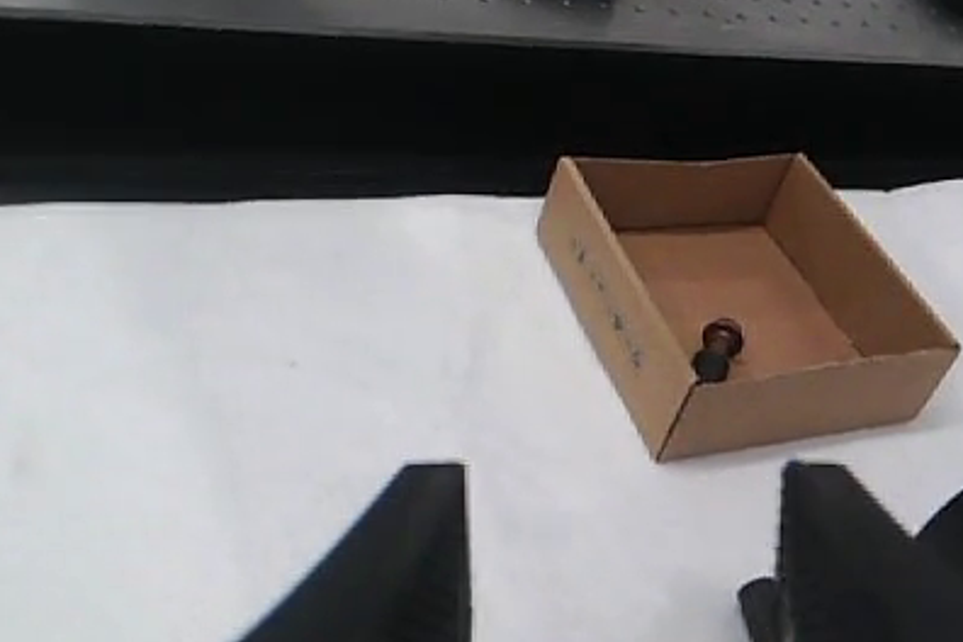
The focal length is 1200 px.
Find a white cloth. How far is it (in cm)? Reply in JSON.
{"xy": [115, 417], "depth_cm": 44.8}
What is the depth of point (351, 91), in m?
0.614
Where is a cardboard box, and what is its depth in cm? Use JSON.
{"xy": [662, 246], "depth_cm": 62.7}
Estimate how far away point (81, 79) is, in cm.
55.1
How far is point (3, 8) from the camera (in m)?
0.510
